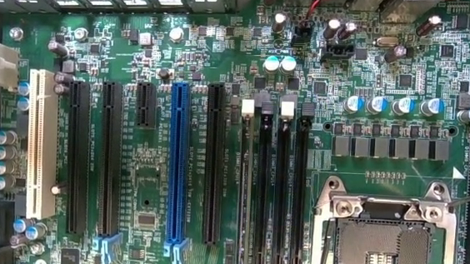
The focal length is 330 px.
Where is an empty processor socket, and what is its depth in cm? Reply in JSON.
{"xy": [384, 261], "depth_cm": 18.3}
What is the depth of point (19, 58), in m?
0.201
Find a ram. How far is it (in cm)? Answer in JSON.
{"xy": [247, 203], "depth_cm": 18.8}
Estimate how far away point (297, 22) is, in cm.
18.4
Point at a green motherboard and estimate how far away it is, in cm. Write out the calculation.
Position in the image: (150, 194)
Edge pixels: (79, 175), (469, 174)
Span in pixels = sqrt((469 - 79)**2 + (175 - 174)**2) = 390 px
Physical span ~ 22.1 cm
Depth = focal length * physical span / span in pixels = 330 * 22.1 / 390 = 18.7 cm
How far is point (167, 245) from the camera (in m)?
0.181
